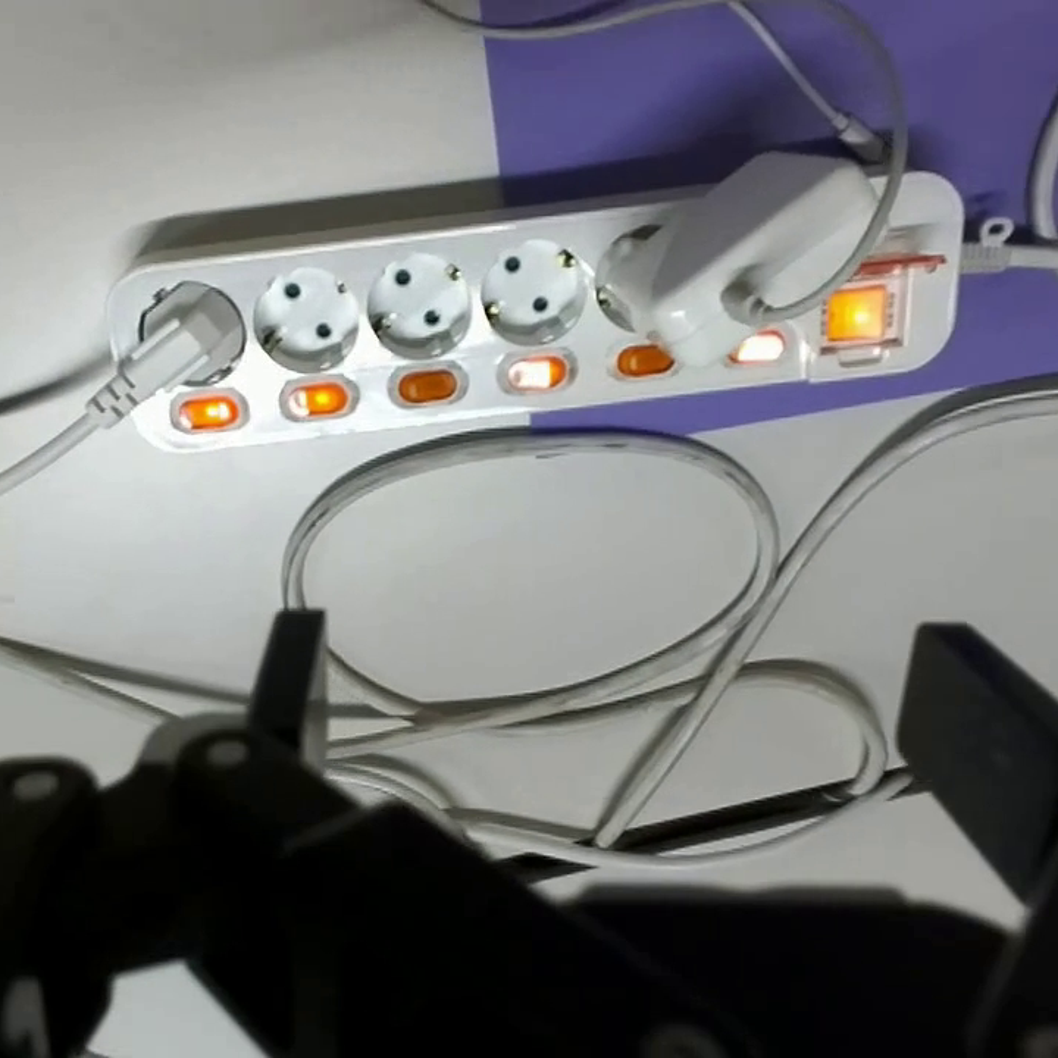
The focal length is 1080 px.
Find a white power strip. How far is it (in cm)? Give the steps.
Position in the image: (444, 321)
Endpoints: (529, 212), (551, 409)
Span in the image = √((551 - 529)² + (409 - 212)²) = 198 px
True span ≈ 7.4 cm
Distance from the camera = focal length × true span / span in the image = 1080 × 7.4 / 198 = 40.4 cm
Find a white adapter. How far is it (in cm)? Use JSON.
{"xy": [738, 252], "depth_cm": 31.7}
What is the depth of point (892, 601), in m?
0.504
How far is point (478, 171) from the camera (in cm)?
41.5
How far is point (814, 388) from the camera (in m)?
0.456
